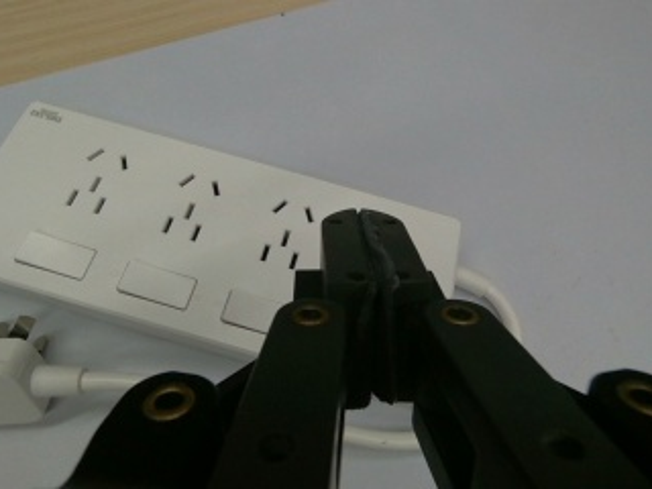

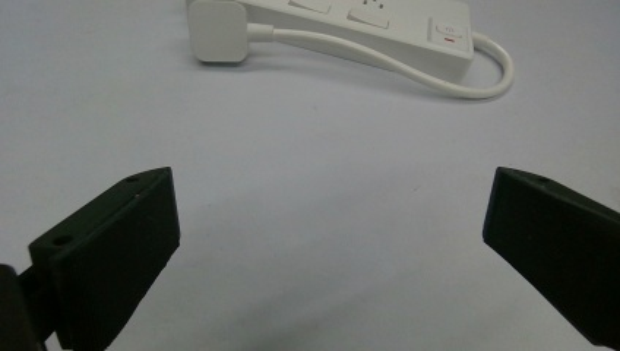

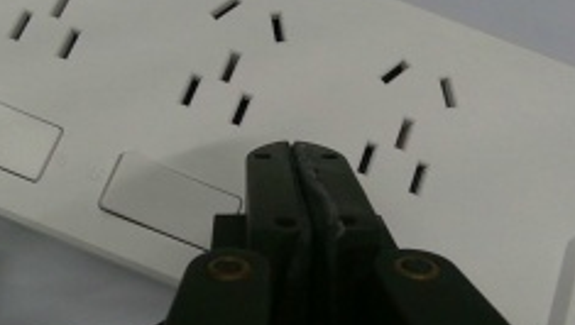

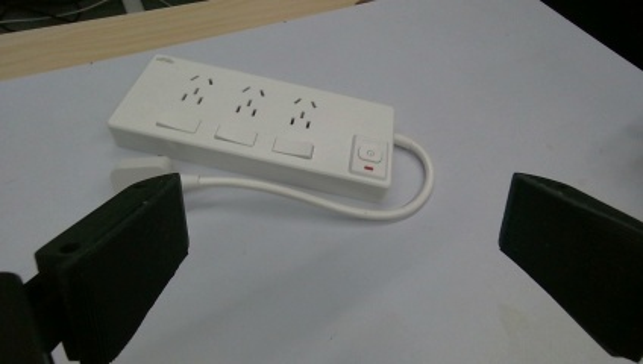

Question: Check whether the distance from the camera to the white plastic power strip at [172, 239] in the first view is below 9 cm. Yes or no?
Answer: no

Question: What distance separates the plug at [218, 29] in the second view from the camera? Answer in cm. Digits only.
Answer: 20.0

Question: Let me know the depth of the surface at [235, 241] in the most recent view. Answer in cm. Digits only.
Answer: 22.9

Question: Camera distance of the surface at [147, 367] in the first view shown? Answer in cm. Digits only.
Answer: 19.1

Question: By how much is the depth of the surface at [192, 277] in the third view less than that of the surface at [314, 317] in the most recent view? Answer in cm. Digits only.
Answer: 13.9

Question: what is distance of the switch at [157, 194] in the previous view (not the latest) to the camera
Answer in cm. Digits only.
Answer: 11.6

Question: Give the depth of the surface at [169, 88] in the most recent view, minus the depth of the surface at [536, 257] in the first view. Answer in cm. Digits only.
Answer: 3.5

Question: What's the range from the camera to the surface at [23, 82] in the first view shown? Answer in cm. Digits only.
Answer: 24.2

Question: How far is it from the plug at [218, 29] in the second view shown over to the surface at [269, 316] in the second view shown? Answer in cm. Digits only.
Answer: 17.1

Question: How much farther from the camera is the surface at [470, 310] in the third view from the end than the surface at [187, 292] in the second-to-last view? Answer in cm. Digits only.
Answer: 6.9

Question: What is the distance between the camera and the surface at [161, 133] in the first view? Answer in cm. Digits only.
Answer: 23.8

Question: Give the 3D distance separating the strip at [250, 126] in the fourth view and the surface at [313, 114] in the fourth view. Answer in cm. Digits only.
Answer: 5.1

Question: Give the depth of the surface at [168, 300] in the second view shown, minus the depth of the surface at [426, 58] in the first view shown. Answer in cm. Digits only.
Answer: -15.0

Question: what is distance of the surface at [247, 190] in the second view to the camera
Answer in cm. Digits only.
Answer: 16.0

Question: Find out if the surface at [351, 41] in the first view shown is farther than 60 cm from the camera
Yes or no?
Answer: no

